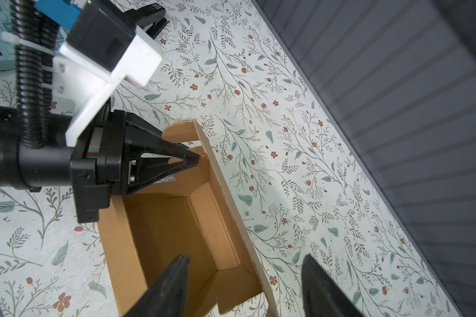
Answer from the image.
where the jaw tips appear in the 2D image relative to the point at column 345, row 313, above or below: above
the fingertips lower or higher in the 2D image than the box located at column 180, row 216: lower
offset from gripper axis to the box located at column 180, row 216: left by 9.9 cm and down by 12.1 cm
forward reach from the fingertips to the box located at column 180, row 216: 16.4 cm
